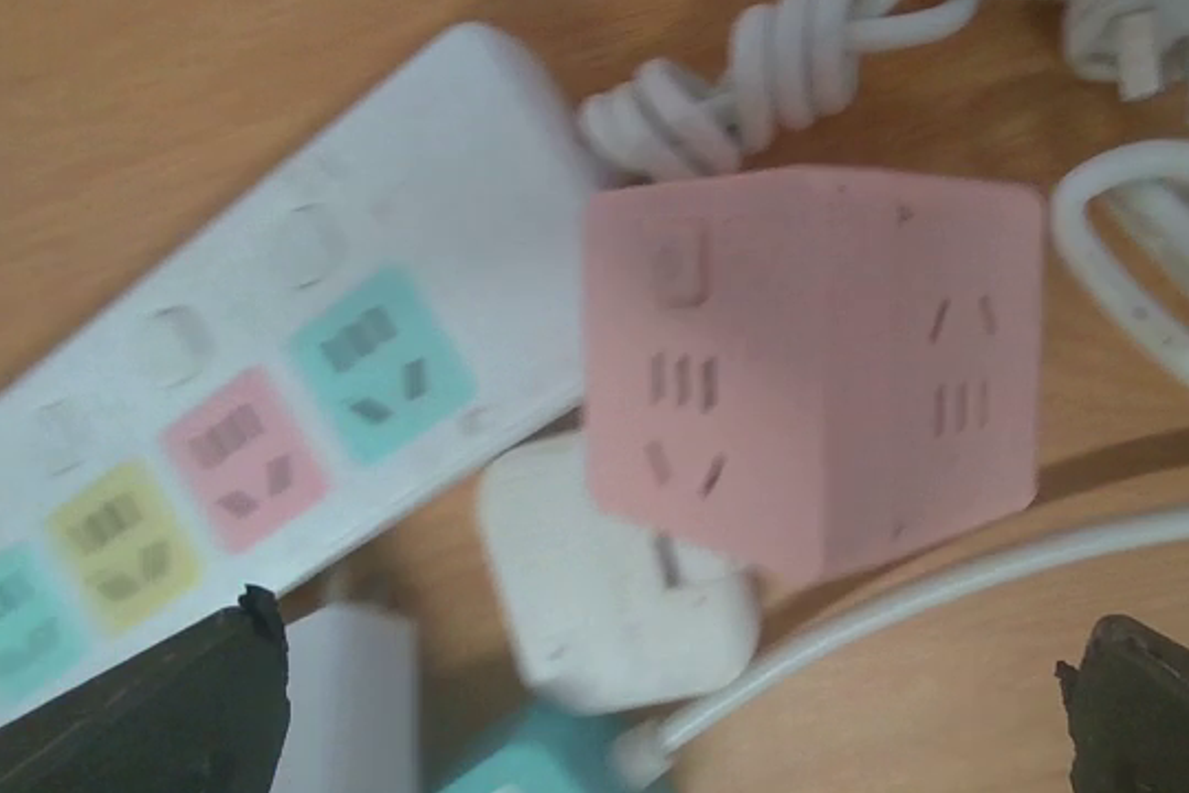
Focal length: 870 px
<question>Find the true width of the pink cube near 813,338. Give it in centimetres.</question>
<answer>approx. 8 cm</answer>
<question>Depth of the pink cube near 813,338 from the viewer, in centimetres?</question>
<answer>approx. 12 cm</answer>
